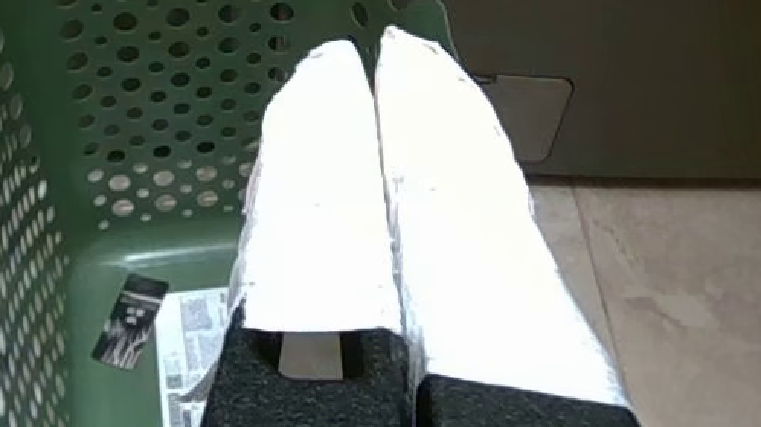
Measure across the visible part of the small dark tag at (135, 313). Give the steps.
Actual size ≈ 8.3 cm
Edges: (112, 365), (151, 279)
Size in the image = √((151 − 112)² + (365 − 279)²) = 94 px
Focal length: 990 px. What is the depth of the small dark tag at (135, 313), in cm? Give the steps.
Depth = focal length × actual size ÷ size in the image = 990 × 8.3 ÷ 94 = 87.4 cm
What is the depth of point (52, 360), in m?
0.737
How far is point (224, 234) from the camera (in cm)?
89.0
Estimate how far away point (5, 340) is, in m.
0.595
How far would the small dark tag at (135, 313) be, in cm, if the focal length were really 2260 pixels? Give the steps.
Depth = focal length × actual size ÷ size in the image = 2260 × 8.3 ÷ 94 = 199.6 cm
